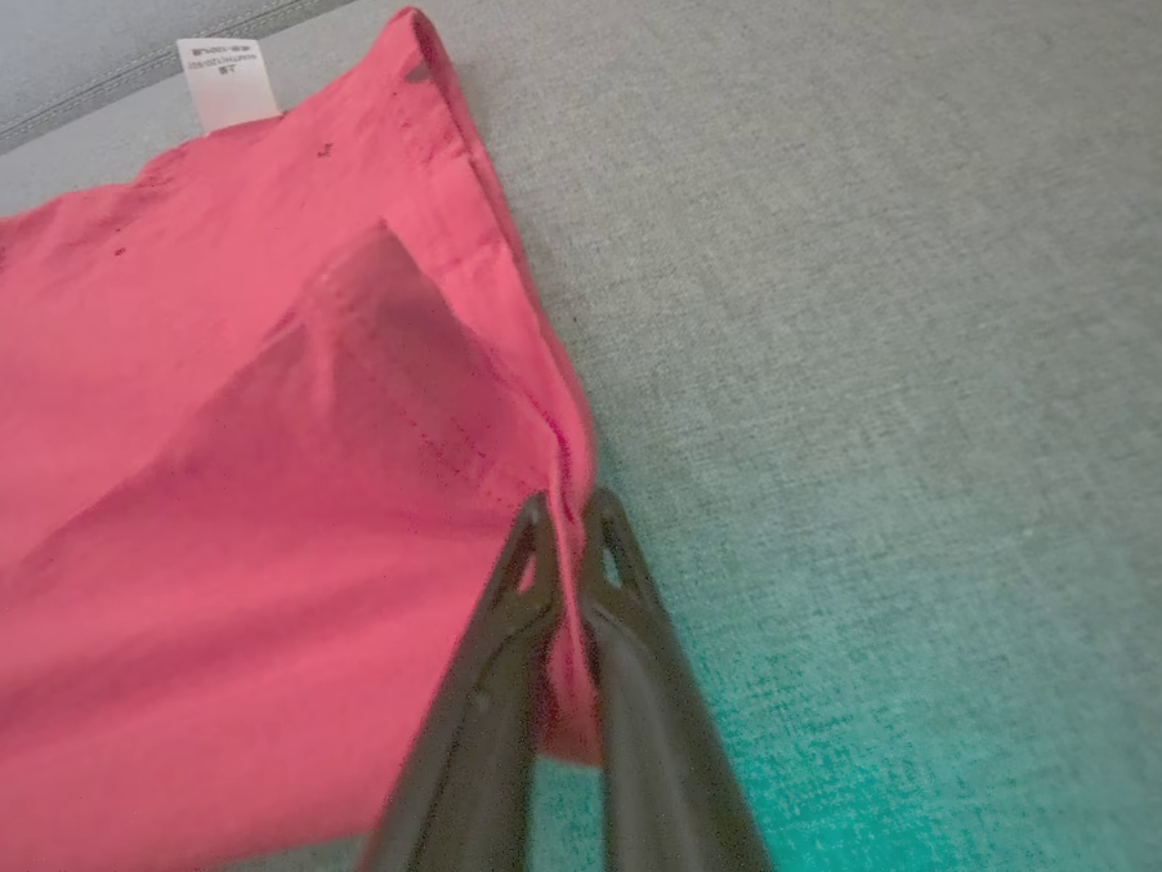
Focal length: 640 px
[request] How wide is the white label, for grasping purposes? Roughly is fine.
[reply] approximately 0.03 m
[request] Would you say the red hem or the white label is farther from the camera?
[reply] the white label
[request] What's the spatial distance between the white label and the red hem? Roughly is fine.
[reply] approximately 0.20 m
